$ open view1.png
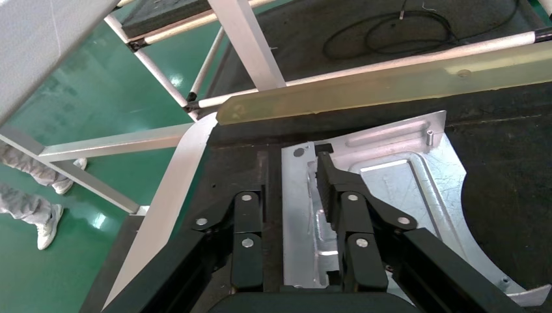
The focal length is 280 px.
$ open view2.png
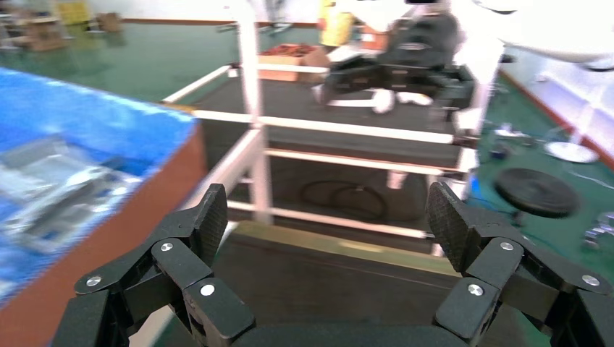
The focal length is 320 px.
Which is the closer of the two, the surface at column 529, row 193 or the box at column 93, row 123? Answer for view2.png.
the box at column 93, row 123
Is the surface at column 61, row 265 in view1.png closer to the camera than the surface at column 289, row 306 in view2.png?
no
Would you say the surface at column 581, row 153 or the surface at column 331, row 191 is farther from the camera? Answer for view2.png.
the surface at column 581, row 153
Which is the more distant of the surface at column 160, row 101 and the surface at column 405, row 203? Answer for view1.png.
the surface at column 160, row 101
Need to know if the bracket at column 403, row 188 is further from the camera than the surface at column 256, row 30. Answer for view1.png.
no
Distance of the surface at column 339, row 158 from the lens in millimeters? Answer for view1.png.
212 millimetres
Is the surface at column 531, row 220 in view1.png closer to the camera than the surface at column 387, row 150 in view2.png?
yes
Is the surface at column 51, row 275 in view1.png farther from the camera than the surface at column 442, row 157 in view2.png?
yes
